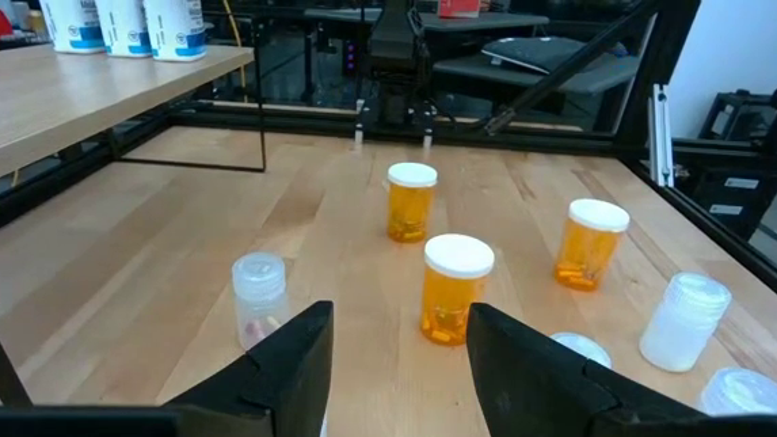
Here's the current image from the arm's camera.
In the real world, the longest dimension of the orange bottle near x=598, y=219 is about 0.076 metres.
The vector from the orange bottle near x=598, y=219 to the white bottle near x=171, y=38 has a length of 0.397 metres.
